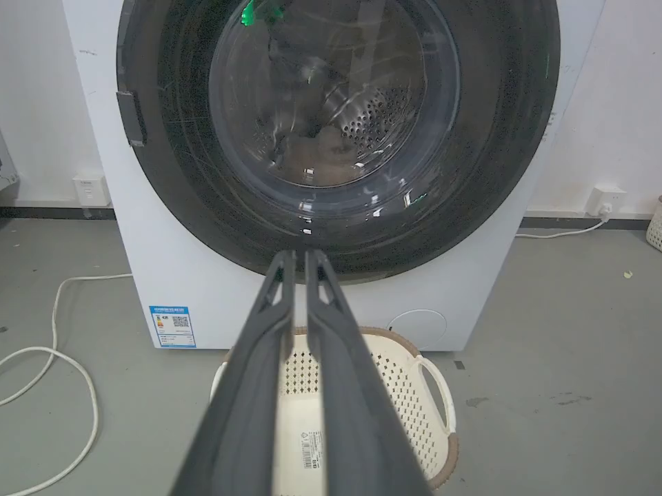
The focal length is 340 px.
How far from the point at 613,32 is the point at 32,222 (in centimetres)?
183.4

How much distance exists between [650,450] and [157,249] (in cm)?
89.2

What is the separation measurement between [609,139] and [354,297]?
1.040m

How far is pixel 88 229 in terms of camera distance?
1026 millimetres

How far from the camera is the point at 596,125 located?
3.386 ft

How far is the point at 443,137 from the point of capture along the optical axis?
17.71 inches

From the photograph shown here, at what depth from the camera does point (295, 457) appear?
20.63 inches

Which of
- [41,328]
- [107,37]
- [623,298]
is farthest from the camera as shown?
[623,298]

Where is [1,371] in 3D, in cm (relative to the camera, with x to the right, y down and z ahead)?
(-64.3, 24.4, 59.2)

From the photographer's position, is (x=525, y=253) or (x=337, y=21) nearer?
(x=337, y=21)

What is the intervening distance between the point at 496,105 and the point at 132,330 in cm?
77.8

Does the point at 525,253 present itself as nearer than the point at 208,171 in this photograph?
No

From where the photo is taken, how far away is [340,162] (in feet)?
1.615

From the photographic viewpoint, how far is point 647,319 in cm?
86.4

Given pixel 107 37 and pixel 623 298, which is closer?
pixel 107 37

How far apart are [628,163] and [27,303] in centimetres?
178.4

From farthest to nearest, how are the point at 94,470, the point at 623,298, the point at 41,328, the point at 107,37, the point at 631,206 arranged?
the point at 631,206 > the point at 623,298 > the point at 41,328 > the point at 94,470 > the point at 107,37

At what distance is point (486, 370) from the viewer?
0.706 metres

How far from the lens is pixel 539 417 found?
630 millimetres

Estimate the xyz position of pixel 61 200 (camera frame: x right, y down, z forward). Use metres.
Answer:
(-0.901, -0.157, 1.039)

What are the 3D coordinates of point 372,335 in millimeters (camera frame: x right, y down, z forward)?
(66, 144, 560)

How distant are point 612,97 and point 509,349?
2.686 ft

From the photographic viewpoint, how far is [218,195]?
1.451 feet
